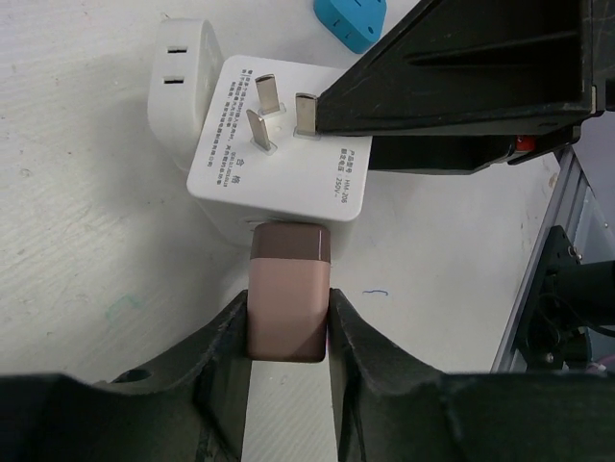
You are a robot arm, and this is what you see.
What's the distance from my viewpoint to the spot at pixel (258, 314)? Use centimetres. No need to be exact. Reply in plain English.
The range from the camera to the spot at pixel (258, 314) is 12 cm.
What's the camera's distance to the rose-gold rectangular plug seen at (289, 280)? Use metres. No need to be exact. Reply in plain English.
The rose-gold rectangular plug seen at (289, 280) has a depth from the camera of 0.12 m.
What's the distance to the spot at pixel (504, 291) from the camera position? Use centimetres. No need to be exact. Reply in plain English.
The range from the camera to the spot at pixel (504, 291) is 36 cm.
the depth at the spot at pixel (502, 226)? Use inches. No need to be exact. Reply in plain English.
The spot at pixel (502, 226) has a depth from the camera of 15 in.
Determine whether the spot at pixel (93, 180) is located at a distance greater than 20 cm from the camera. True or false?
false
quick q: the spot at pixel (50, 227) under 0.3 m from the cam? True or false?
true
